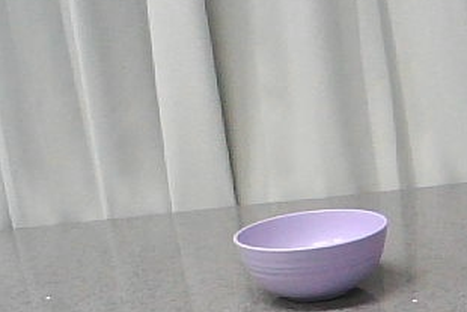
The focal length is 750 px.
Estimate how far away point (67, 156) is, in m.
1.080
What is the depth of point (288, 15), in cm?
103.1
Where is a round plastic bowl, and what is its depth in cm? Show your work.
Position in the image: (303, 255)
Edges: (243, 262), (381, 249)
Apparent size = sqrt((381 - 243)^2 + (262 - 249)^2) = 139 px
Actual size: about 11.4 cm
Distance = focal length * actual size / apparent size = 750 * 11.4 / 139 = 61.5 cm
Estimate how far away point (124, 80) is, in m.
1.045
